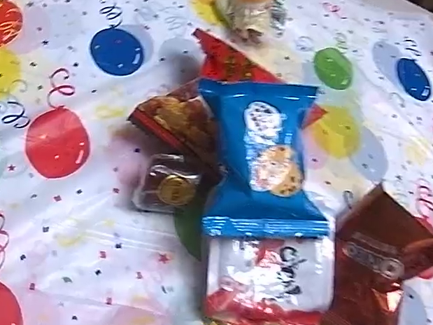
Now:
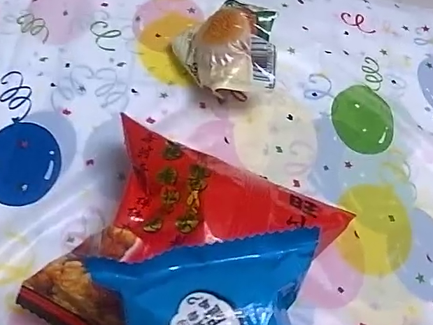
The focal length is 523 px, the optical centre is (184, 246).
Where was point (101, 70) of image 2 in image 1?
[168, 7]
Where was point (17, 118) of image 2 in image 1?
[113, 25]
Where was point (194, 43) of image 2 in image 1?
[232, 1]
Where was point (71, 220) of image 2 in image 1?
[150, 89]
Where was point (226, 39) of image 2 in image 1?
[256, 1]
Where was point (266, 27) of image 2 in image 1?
out of view
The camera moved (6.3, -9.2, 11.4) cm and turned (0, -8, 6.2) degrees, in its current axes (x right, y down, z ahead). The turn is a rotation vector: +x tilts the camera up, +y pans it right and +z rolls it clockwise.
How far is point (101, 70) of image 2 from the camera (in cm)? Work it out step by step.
Match in image 1: (168, 7)
Lens distortion: too large to triangulate
Estimated depth ≈ 25.8 cm
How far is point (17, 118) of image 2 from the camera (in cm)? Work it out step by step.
Match in image 1: (113, 25)
Lens distortion: too large to triangulate
Estimated depth ≈ 24.1 cm
